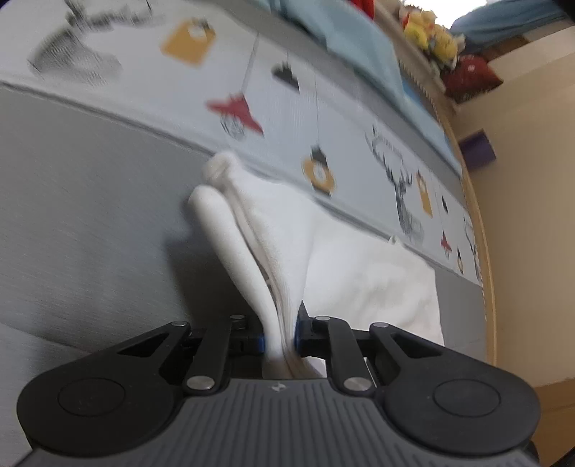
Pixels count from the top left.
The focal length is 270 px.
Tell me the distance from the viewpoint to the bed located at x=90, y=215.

0.173 meters

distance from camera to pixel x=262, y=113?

0.331 meters

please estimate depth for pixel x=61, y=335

0.136 meters

